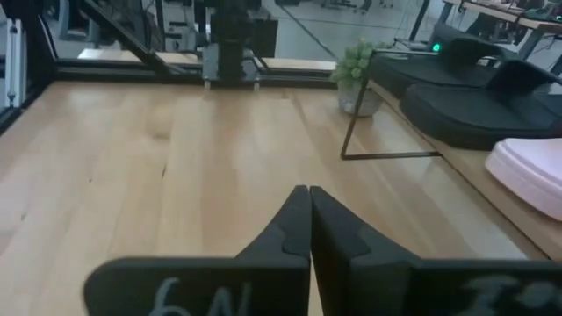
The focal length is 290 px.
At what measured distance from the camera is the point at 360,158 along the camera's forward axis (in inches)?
19.14

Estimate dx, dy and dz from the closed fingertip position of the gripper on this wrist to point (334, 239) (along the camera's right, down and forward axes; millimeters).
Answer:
(3, 2, -39)

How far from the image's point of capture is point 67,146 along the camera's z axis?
406 millimetres

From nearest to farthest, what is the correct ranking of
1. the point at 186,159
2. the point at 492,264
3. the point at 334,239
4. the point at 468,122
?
the point at 492,264
the point at 334,239
the point at 468,122
the point at 186,159

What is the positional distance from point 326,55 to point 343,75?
2.844 m

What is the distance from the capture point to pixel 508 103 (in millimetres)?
299

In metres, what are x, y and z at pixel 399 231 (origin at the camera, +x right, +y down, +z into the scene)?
(0.157, 0.096, 0.368)

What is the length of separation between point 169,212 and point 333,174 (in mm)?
240

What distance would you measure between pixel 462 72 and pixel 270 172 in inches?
11.25

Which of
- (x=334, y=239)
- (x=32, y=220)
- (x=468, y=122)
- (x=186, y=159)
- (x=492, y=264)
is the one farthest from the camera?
(x=186, y=159)

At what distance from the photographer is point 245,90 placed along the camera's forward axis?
2.052 ft

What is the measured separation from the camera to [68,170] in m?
0.369

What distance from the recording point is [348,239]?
0.068 metres

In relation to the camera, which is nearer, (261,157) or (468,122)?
(468,122)

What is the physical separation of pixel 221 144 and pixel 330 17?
4326 mm

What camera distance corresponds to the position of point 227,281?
0.035 meters

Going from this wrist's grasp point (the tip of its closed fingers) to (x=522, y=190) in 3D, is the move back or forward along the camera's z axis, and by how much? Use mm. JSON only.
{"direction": "forward", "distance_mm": 90}

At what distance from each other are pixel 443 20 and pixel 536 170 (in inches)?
163.03

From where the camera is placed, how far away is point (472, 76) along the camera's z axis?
35.2 centimetres

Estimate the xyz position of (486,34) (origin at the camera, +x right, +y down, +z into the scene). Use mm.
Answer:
(2223, -1295, 3025)

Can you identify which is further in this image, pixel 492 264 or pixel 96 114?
pixel 96 114

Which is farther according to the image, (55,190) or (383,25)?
(383,25)

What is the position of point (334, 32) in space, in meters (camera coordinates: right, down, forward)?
(0.732, -1.622, 3.737)

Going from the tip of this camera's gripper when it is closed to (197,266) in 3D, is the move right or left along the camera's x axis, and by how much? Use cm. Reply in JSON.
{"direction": "left", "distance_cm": 2.1}

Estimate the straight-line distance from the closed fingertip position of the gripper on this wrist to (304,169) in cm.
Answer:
33.3

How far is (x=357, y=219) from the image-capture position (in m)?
0.080

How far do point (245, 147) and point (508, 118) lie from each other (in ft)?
1.105
